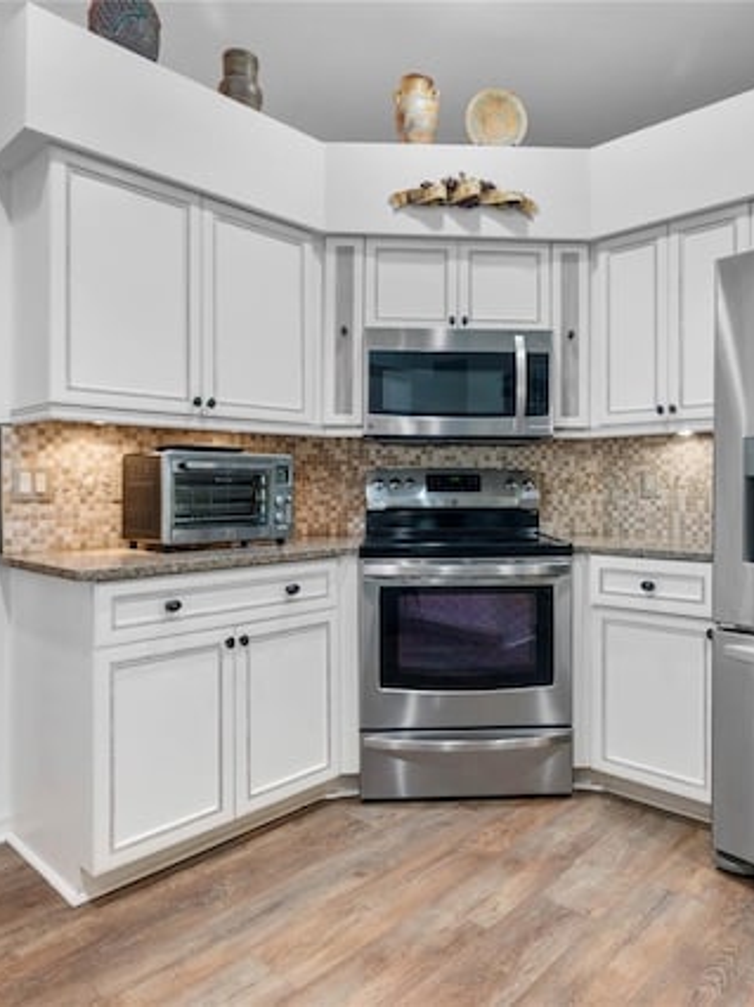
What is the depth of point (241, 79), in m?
2.75
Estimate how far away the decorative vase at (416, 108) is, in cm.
295.1
